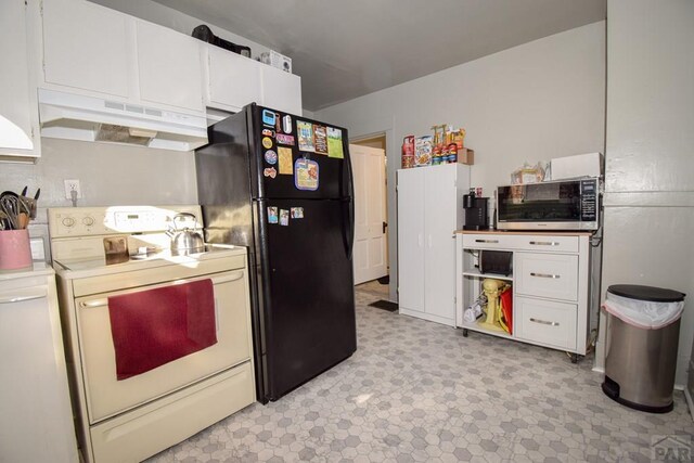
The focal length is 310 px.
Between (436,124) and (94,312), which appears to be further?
(436,124)

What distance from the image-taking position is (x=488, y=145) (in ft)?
9.61

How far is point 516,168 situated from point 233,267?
8.32 ft

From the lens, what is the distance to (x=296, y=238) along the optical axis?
6.27ft

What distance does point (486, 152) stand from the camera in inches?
116

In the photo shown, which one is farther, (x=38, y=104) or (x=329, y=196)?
(x=329, y=196)

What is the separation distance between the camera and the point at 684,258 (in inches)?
71.1

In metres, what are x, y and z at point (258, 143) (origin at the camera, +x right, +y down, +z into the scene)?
(-0.49, -0.49, 1.71)

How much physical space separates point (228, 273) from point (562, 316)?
2.30 m

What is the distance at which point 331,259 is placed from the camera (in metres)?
2.15

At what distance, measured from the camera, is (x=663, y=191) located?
183 cm

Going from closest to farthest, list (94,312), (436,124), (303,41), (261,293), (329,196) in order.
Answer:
(94,312) < (261,293) < (329,196) < (303,41) < (436,124)

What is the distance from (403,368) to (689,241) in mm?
1896

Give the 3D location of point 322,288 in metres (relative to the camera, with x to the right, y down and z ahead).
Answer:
(-0.17, 0.39, 2.09)

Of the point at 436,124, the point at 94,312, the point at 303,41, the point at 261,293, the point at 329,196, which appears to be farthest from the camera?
the point at 436,124

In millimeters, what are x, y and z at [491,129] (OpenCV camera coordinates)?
(1375, -968, 2906)

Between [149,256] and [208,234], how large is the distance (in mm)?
414

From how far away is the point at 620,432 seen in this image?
153cm

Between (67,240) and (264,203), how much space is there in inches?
41.8

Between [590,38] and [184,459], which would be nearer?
[184,459]

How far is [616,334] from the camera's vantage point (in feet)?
5.85

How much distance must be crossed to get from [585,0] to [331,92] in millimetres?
2411

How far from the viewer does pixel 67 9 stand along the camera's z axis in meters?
1.47
